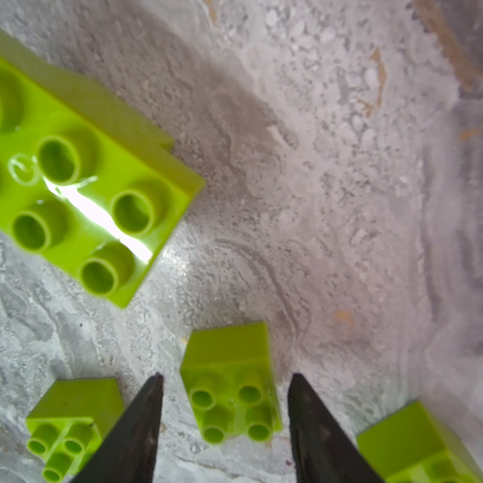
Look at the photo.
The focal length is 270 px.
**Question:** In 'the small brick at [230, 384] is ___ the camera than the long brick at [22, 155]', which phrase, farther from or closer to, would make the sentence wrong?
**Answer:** closer to

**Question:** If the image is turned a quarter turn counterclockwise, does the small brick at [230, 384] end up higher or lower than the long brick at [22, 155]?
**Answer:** higher

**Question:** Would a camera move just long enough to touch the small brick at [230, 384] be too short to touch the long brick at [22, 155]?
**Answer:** no

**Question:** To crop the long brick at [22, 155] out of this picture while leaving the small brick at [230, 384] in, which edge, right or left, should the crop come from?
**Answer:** left

